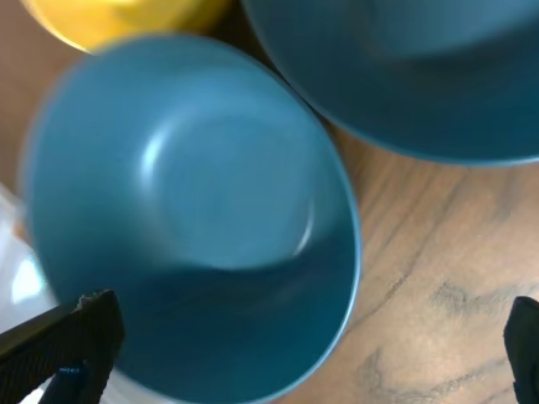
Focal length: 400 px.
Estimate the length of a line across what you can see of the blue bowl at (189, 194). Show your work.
Physical span ≈ 17.6 cm
Edges: (68, 75), (322, 360)
Span in the image = √((322 - 68)² + (360 - 75)²) = 382 px
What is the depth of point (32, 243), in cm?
20.7
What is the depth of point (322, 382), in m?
0.240
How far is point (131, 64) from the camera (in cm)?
19.4
